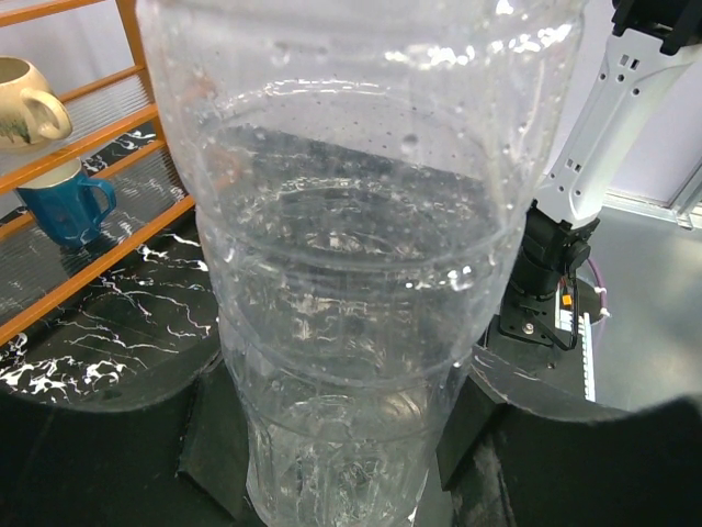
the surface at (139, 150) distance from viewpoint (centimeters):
79
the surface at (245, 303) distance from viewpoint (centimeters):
8
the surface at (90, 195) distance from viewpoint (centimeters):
56
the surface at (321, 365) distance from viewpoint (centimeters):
9
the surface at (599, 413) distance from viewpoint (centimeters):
6
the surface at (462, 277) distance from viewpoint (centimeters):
8
